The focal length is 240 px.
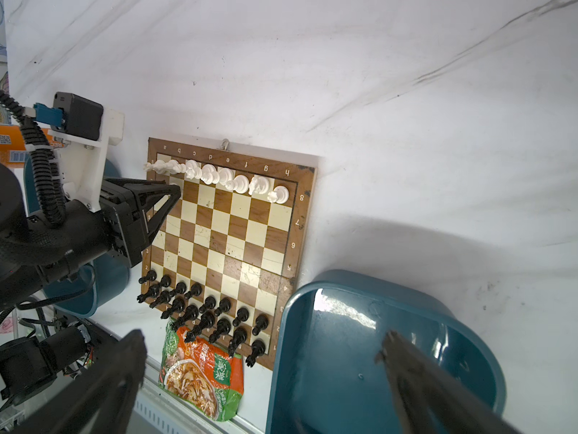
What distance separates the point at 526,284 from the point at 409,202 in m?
0.108

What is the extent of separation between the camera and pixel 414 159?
238 millimetres

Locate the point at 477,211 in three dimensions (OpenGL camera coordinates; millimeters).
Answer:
(162, 6, -231)

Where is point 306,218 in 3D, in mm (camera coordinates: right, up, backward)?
(17, -1, -264)

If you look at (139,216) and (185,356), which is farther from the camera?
(185,356)

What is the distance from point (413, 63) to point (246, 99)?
6.69 inches

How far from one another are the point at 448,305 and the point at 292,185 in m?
0.183

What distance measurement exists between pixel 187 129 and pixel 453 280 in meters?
0.338

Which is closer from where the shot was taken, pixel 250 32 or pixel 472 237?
pixel 472 237

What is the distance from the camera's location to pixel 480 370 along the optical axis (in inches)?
8.13

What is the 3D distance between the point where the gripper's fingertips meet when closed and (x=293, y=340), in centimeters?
19.3

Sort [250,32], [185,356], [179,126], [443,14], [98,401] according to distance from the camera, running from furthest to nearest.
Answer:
[185,356] > [179,126] > [250,32] > [443,14] > [98,401]

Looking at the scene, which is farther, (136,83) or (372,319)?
(136,83)

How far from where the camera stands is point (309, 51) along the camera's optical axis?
9.80 inches

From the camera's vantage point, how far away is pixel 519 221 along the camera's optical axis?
0.223 meters

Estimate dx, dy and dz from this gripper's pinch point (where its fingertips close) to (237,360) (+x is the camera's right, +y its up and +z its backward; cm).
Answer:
(-6.0, -13.7, -24.0)

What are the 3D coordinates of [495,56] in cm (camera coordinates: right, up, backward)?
(16.4, 12.0, -20.8)

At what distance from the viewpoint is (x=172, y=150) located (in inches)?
12.06

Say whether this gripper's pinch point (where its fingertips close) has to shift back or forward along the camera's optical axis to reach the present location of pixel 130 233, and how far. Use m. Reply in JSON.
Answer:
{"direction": "forward", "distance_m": 0.125}

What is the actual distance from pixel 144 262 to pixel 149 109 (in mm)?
215

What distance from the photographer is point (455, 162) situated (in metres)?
0.229

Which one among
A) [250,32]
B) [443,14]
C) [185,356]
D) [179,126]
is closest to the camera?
[443,14]

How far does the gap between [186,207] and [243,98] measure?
0.489ft

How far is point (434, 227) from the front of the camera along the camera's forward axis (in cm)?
24.3

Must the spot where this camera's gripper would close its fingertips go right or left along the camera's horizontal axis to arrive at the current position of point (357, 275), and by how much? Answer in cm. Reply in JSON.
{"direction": "right", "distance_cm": 7.8}

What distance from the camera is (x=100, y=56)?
13.44 inches

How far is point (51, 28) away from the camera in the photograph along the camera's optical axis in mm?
367
